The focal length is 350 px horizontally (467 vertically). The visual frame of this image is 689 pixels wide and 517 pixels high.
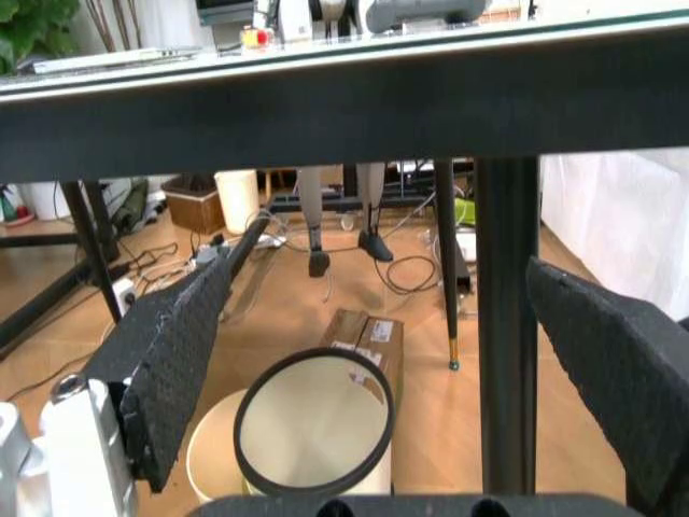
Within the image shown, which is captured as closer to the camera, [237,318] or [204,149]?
[204,149]

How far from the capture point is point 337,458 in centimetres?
62.2

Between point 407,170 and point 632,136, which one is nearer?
point 632,136

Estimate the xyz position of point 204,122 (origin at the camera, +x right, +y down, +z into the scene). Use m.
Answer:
(-0.082, -0.062, 0.206)

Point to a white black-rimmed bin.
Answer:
[312, 421]

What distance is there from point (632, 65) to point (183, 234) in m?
2.276

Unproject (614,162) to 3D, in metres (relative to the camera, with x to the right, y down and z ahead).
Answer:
(0.918, -0.248, 1.159)

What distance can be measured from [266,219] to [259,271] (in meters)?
0.238

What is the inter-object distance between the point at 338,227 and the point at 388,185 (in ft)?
1.174

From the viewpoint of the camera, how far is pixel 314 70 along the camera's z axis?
18.3 centimetres

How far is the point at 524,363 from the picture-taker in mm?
300

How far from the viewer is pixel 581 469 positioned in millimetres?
834

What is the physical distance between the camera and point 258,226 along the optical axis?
1.762 meters

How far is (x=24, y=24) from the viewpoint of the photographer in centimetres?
212.8

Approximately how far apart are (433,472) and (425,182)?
1.414 metres

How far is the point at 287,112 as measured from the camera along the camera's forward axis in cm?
19.5

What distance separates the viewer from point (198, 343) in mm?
89
